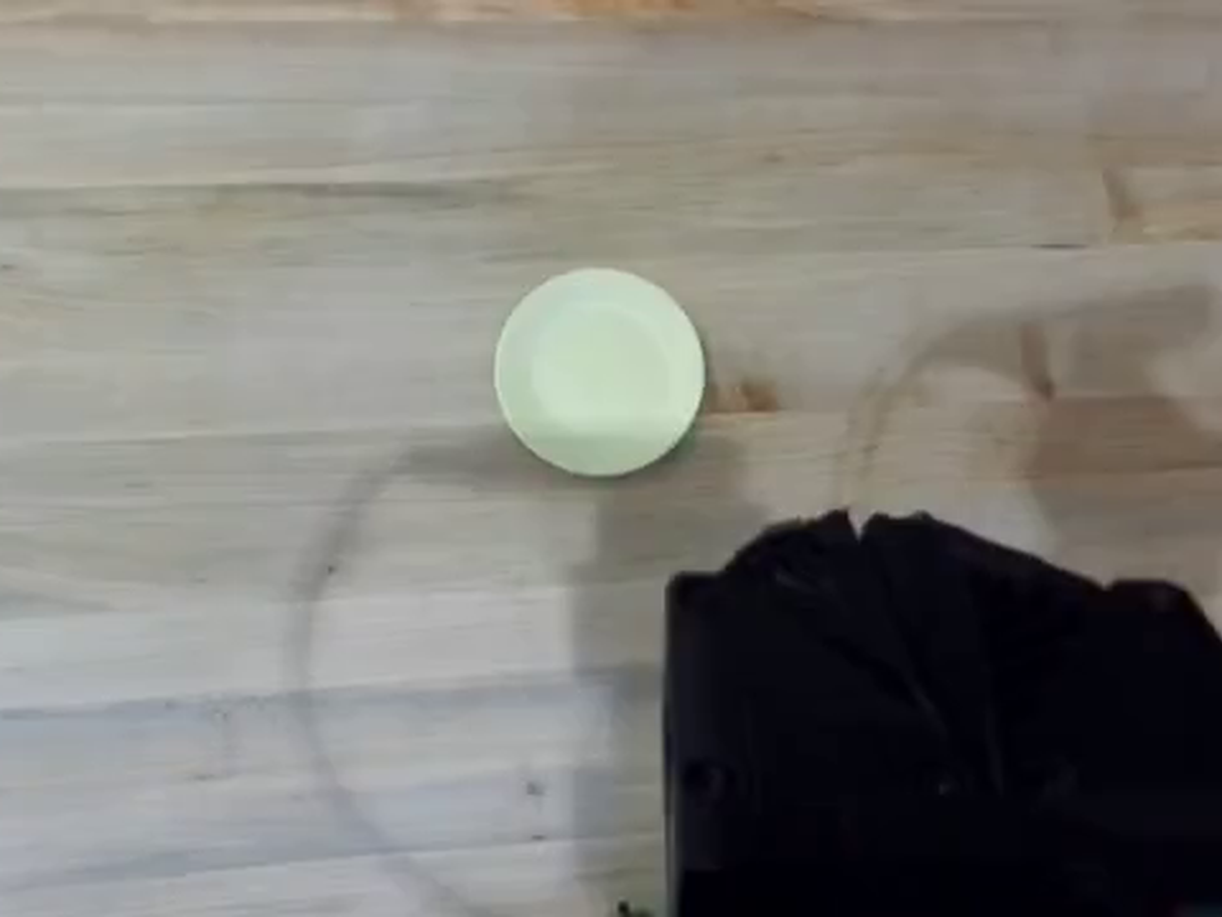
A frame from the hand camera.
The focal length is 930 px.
Operator: Is the pale yellow-green plate more than 5.4 centimeters wide, edge to edge? Reply YES or NO.
Robot: YES
Operator: Camera-to-pale yellow-green plate range?
Robot: 51 centimeters from the camera.
